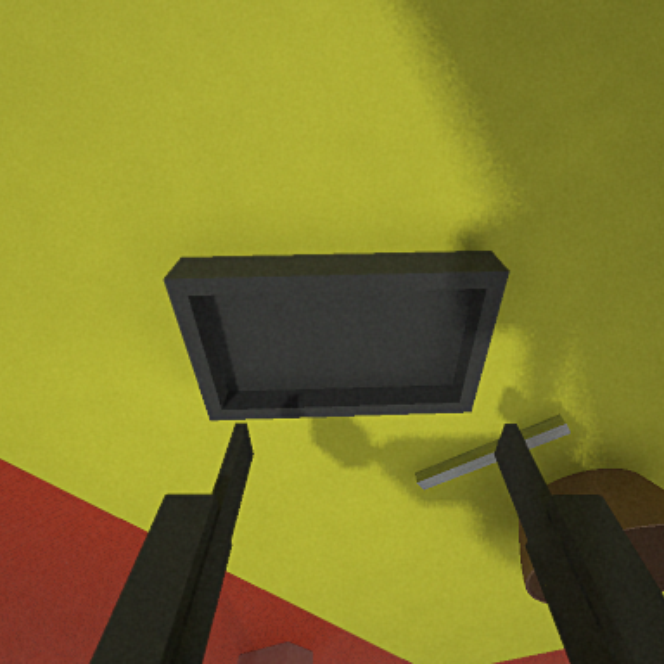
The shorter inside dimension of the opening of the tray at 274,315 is 5.9 cm.
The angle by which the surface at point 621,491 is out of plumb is 19 deg.
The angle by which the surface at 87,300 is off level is 0 deg.
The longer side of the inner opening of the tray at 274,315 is 10.8 cm.
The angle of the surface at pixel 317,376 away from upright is 90 deg.
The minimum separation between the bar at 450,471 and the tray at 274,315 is 5.4 cm.
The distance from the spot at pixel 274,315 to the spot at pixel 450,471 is 14.5 cm.
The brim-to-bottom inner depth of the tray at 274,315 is 1.2 cm.
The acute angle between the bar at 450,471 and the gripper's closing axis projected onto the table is 34 deg.
